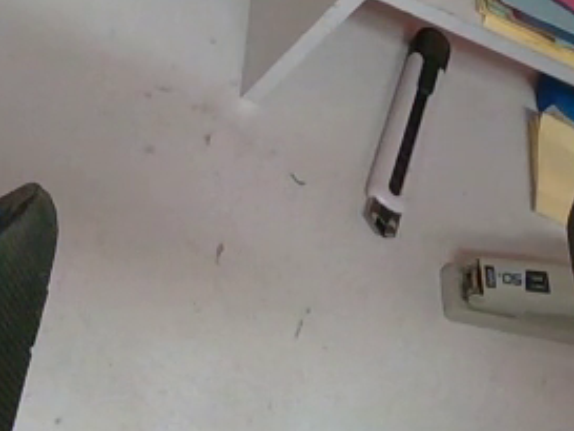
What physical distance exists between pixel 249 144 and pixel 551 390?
233mm

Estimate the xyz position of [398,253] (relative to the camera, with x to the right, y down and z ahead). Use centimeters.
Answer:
(6.5, 2.1, 48.2)

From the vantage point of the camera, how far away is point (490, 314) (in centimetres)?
48.2

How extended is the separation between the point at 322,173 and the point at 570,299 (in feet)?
0.520

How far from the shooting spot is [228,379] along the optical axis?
15.93 inches

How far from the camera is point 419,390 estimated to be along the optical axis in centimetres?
45.5

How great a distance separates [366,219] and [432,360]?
0.085 metres

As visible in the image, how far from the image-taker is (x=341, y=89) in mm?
506

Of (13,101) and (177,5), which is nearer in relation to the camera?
(13,101)

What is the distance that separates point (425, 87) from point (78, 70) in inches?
8.71

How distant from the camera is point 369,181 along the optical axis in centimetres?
48.6

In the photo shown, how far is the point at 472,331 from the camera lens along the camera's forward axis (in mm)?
488

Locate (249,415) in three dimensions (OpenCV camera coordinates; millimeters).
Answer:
(-17, 92, 403)

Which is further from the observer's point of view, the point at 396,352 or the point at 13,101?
the point at 396,352

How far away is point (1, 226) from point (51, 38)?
0.315 m

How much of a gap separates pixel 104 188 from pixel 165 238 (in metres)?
0.038

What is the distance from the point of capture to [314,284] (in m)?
0.446

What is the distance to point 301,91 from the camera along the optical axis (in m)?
0.489

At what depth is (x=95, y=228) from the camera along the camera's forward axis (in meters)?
0.397

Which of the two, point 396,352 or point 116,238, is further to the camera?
point 396,352

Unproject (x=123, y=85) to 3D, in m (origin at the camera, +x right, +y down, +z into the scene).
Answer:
(-0.085, -0.068, 0.430)
